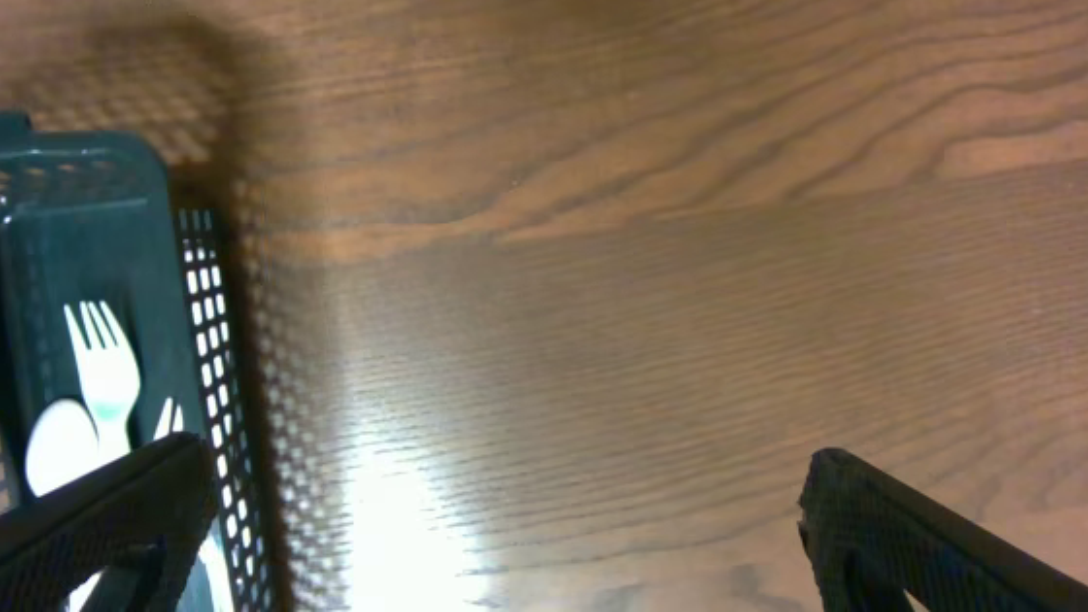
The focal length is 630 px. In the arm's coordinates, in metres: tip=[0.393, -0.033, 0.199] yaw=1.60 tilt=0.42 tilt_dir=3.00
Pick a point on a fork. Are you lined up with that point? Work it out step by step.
Fork: pixel (109, 377)
Where the gripper would land: (473, 327)
Gap right in the image: about -0.166 m
Gap up in the image: about -0.021 m
Image right, in the arm's axes = (cos(yaw), sin(yaw)) = (cos(1.60), sin(1.60)) = (-0.029, 1.000)
Image up, in the arm's axes = (-sin(yaw), cos(yaw)) = (-1.000, -0.029)
Move = gap right * image right + gap up * image up = -0.166 * (-0.029, 1.000) + (-0.021) * (-1.000, -0.029) = (0.026, -0.165) m
Target = tip + move = (0.393, -0.033) + (0.026, -0.165) = (0.419, -0.198) m
Distance to move = sqrt(0.026^2 + (-0.165)^2) = 0.167 m
Lined up (within 0.02 m)? 0.167 >= 0.02, so no
